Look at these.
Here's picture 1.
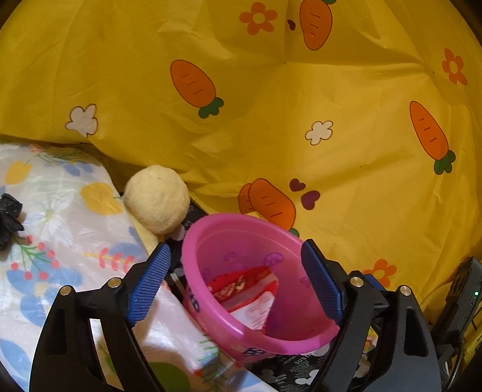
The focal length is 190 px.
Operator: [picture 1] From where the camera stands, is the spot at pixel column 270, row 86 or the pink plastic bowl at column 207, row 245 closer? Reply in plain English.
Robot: Weighing the spot at pixel column 270, row 86 against the pink plastic bowl at column 207, row 245 for camera distance, the nearer is the pink plastic bowl at column 207, row 245.
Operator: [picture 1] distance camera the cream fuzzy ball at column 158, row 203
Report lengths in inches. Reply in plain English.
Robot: The cream fuzzy ball at column 158, row 203 is at a depth of 13.0 inches.
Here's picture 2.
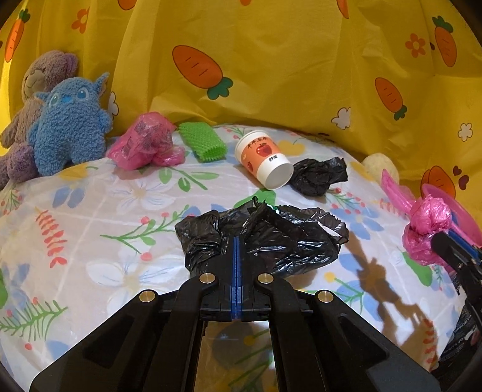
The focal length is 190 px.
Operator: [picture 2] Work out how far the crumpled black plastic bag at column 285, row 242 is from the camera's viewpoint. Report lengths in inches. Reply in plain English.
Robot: From the lens, the crumpled black plastic bag at column 285, row 242 is about 5.1 inches away.
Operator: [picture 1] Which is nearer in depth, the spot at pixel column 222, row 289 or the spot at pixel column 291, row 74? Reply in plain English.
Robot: Of the spot at pixel column 222, row 289 and the spot at pixel column 291, row 74, the one in front from the camera's view is the spot at pixel column 222, row 289.
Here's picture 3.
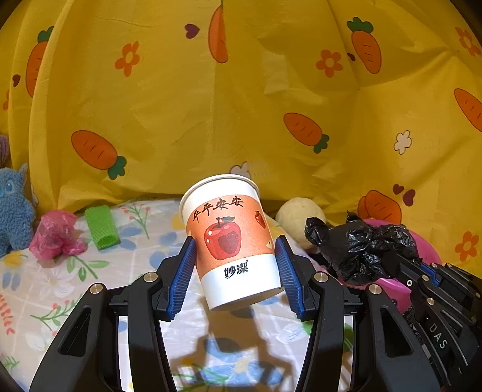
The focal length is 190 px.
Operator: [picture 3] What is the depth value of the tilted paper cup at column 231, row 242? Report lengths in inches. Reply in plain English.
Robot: The z-distance from the camera to the tilted paper cup at column 231, row 242 is 4.3 inches.
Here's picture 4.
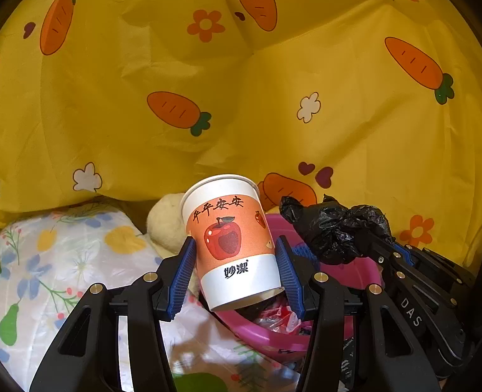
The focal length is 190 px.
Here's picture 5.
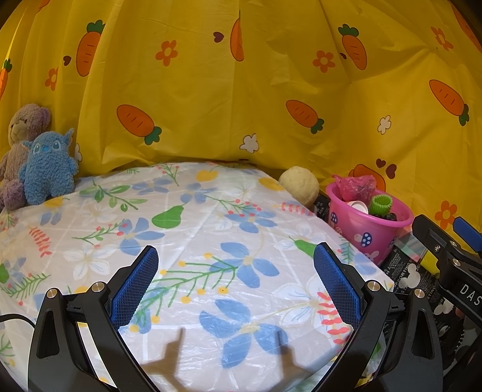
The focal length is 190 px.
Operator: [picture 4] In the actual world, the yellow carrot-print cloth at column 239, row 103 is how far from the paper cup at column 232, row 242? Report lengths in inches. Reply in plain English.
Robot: Measured point to point, the yellow carrot-print cloth at column 239, row 103 and the paper cup at column 232, row 242 are 17.5 inches apart.
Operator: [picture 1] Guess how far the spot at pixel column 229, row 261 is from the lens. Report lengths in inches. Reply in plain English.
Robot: Relative to the camera, the spot at pixel column 229, row 261 sits at a depth of 13.8 inches.
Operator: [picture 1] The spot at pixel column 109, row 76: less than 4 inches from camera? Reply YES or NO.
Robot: NO.
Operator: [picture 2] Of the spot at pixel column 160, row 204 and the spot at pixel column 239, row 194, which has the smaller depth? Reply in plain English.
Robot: Between the spot at pixel column 160, row 204 and the spot at pixel column 239, row 194, the one that comes first in depth is the spot at pixel column 160, row 204.
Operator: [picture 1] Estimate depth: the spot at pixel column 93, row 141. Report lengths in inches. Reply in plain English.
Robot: From where the picture was taken, the spot at pixel column 93, row 141 is about 10.2 inches away.
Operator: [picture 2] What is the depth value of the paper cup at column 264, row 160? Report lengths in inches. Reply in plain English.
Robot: The estimated depth of the paper cup at column 264, row 160 from the camera is 10.8 inches.
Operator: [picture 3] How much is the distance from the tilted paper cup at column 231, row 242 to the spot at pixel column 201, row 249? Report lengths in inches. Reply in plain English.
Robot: The actual distance between the tilted paper cup at column 231, row 242 and the spot at pixel column 201, row 249 is close to 0.8 inches.
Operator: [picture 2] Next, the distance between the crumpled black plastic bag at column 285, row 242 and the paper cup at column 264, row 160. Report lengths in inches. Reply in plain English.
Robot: The 3D distance between the crumpled black plastic bag at column 285, row 242 and the paper cup at column 264, row 160 comes to 6.6 inches.
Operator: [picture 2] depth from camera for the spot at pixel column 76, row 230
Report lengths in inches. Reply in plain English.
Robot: The camera sees the spot at pixel column 76, row 230 at a depth of 6.8 inches.
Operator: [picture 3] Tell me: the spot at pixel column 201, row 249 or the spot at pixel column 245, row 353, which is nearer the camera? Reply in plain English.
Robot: Between the spot at pixel column 201, row 249 and the spot at pixel column 245, row 353, the one that comes first in depth is the spot at pixel column 201, row 249.
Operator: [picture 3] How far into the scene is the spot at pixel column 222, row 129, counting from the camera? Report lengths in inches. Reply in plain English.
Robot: The estimated depth of the spot at pixel column 222, row 129 from the camera is 14.1 inches.
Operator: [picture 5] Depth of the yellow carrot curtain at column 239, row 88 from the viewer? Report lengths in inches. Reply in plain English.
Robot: The depth at the yellow carrot curtain at column 239, row 88 is 17.6 inches.
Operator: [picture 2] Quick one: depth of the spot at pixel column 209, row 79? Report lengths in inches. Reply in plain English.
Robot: In camera coordinates, the spot at pixel column 209, row 79 has a depth of 15.2 inches.
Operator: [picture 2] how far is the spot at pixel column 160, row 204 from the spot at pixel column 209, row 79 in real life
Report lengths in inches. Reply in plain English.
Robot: The actual distance between the spot at pixel column 209, row 79 and the spot at pixel column 160, row 204 is close to 12.7 inches.
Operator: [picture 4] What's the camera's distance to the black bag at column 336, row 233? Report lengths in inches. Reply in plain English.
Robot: The distance between the lens and the black bag at column 336, row 233 is 5.8 inches.
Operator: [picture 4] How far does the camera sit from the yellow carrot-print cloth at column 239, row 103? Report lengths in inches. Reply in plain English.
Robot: From the lens, the yellow carrot-print cloth at column 239, row 103 is about 18.2 inches away.
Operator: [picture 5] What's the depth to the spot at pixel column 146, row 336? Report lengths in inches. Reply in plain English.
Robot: The distance from the camera to the spot at pixel column 146, row 336 comes out to 6.0 inches.
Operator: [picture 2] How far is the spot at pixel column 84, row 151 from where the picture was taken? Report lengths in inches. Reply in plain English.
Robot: The spot at pixel column 84, row 151 lies at roughly 10.4 inches from the camera.
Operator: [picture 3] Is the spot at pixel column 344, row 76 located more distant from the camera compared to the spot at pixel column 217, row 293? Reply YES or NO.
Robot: YES.
